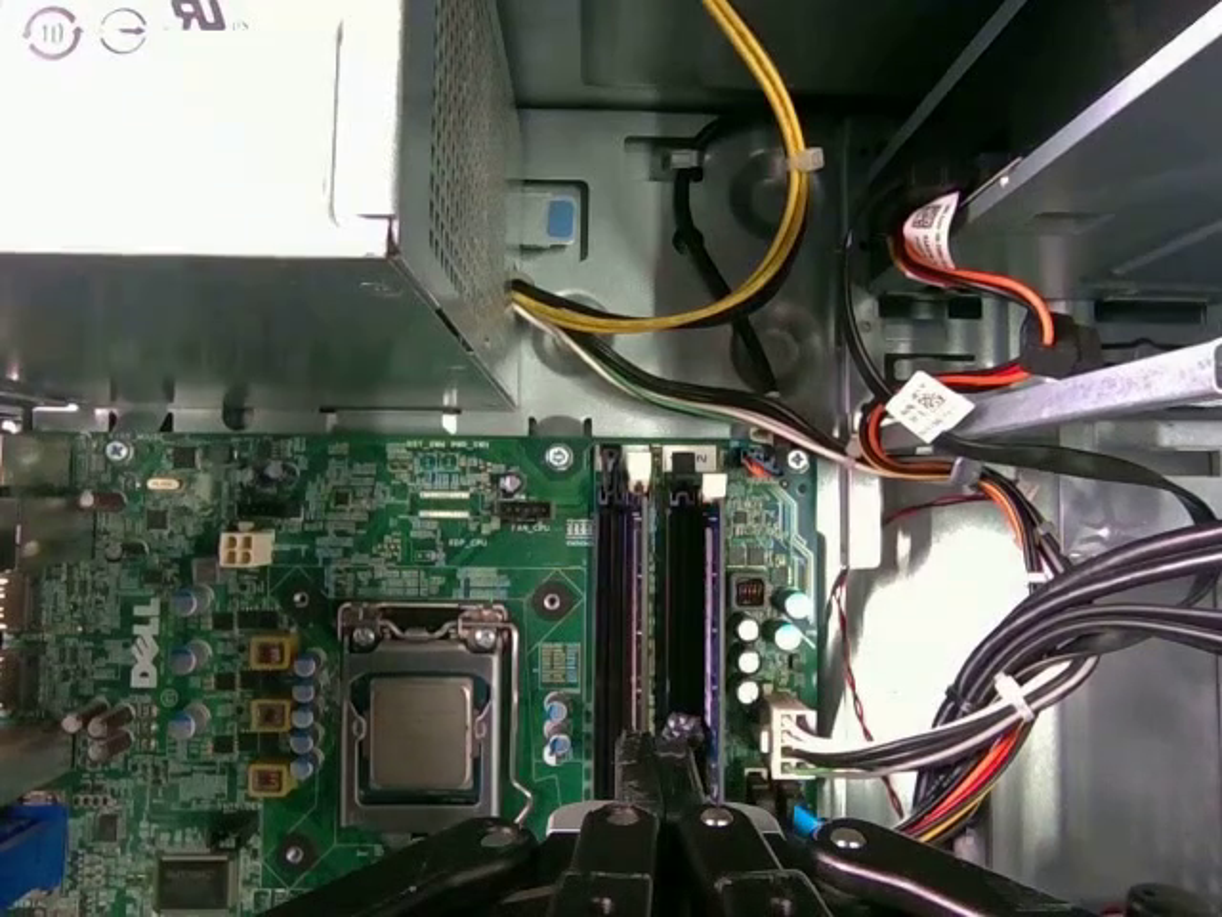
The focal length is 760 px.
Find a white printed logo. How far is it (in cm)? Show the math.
Pixel: (146, 629)
Edges: (143, 688), (146, 606)
Apparent span = √((146 - 143)² + (688 - 606)²) = 82 px
Actual span ≈ 2.4 cm
Distance from the camera = focal length × actual span / apparent span = 760 × 2.4 / 82 = 22.2 cm
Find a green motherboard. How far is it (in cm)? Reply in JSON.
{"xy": [312, 654], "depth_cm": 22.1}
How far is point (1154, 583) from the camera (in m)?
0.165
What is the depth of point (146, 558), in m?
0.225
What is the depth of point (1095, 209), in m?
0.167
